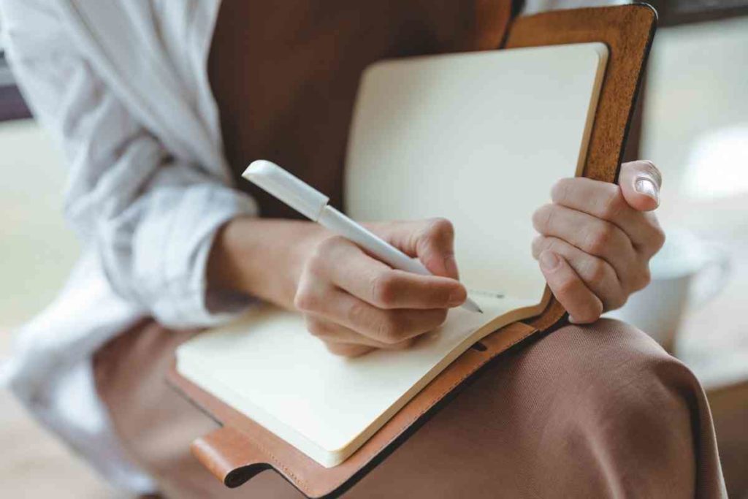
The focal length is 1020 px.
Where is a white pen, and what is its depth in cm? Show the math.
Pixel: (331, 218)
Endpoints: (248, 166), (481, 312)
Apparent size = √((481 - 248)² + (312 - 166)²) = 275 px
True size ≈ 12.7 cm
Depth = focal length × true size / apparent size = 1020 × 12.7 / 275 = 47.1 cm
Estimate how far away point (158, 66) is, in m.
0.631
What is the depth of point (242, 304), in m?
0.649
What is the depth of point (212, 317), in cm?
62.7
